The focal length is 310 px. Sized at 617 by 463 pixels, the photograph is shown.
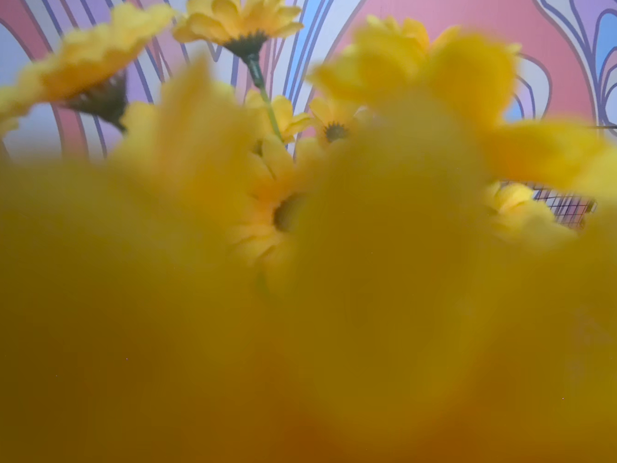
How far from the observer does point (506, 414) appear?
5.3 centimetres

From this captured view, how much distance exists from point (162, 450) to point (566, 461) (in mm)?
74

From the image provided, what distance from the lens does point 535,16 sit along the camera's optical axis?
31.1 cm

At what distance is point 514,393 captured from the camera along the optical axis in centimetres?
5.4

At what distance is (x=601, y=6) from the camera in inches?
11.88

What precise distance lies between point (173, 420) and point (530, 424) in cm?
6.6

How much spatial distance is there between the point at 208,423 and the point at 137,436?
0.038ft

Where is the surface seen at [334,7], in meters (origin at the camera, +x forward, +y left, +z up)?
(0.310, -0.029, 0.207)

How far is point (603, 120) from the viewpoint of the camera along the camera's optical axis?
35.3 centimetres

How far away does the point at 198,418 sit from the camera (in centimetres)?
6.0

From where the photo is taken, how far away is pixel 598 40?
31.7 cm

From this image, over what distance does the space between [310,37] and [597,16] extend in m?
0.326

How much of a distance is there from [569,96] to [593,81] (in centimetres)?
3.0

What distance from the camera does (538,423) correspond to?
0.169 feet

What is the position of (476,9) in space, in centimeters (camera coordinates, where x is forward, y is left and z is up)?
(30.9, -18.0, 22.1)

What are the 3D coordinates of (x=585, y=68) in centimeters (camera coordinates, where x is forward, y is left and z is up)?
(33.0, -33.7, 18.7)

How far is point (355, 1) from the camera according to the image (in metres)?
0.308
